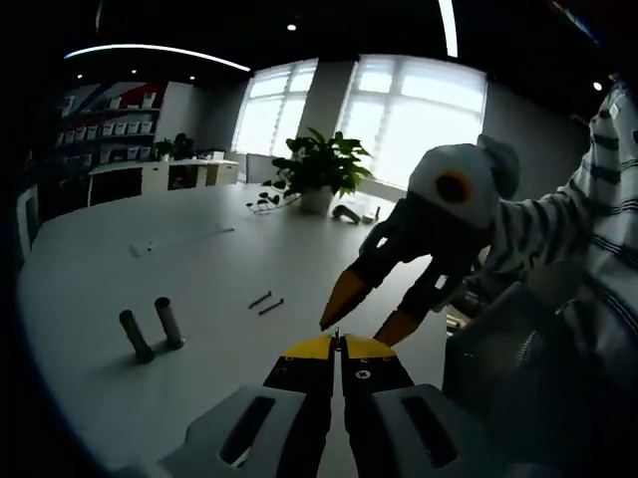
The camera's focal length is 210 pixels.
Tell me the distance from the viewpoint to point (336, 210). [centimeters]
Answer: ~89.3 cm
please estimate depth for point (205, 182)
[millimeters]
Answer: ~2896 mm
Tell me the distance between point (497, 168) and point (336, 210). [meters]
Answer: ~0.789 m
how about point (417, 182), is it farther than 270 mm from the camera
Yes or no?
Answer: no
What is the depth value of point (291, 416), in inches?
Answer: ~1.8 in
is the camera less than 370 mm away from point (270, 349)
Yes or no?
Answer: yes
